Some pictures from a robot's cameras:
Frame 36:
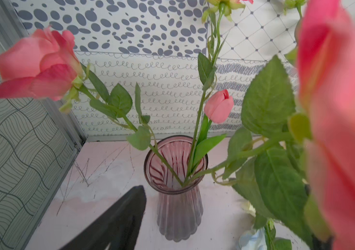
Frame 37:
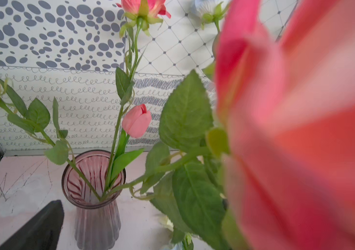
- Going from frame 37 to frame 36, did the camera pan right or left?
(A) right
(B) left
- B
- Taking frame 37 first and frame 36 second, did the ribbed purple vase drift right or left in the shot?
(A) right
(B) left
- A
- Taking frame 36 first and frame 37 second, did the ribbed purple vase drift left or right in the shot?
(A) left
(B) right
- A
